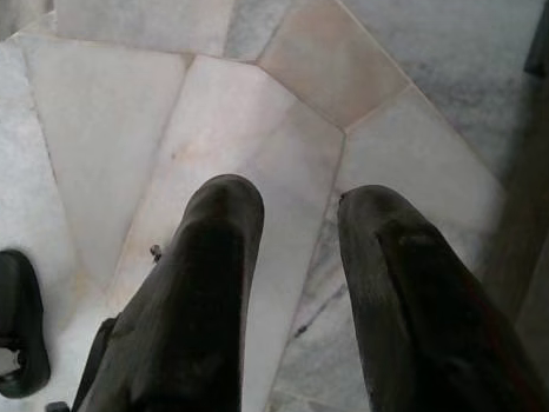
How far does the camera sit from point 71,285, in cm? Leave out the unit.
64.6
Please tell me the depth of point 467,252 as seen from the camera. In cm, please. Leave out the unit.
66.8
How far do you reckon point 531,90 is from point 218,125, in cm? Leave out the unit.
43.7
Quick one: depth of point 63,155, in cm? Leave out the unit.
63.3
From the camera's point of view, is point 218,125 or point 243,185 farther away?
point 218,125
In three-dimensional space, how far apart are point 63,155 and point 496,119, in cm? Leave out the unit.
59.6
